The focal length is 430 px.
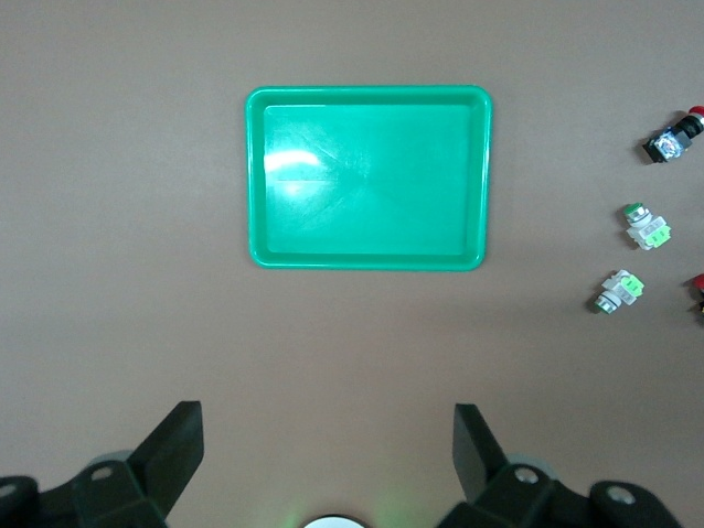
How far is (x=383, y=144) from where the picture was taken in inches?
24.05

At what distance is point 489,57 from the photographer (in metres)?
0.586

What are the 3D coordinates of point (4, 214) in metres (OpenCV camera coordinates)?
(-0.535, -0.077, 0.659)

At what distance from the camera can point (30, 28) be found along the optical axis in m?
0.614

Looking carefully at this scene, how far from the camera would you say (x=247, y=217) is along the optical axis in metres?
0.640

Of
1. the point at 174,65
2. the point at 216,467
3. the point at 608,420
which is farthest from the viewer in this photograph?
the point at 216,467

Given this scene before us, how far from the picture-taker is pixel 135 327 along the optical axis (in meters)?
0.677

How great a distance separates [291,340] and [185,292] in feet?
0.590

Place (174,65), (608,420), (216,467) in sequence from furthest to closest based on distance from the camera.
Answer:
(216,467) → (608,420) → (174,65)

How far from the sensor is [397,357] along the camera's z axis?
26.00 inches

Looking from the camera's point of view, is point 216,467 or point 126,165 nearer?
point 126,165

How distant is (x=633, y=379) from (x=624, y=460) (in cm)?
13.6

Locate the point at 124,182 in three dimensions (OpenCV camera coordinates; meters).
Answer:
(-0.342, -0.123, 0.642)

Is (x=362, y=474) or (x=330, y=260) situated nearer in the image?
(x=330, y=260)

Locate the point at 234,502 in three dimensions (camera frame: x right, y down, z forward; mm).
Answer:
(-199, 404, 716)

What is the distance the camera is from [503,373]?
655 millimetres

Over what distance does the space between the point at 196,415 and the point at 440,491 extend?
663 millimetres

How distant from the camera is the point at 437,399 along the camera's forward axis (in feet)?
2.190

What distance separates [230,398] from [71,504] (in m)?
0.625

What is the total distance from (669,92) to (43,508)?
758 millimetres

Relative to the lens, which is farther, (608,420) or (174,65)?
(608,420)

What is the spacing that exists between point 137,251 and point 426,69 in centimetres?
50.5

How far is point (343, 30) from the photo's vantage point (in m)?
0.591
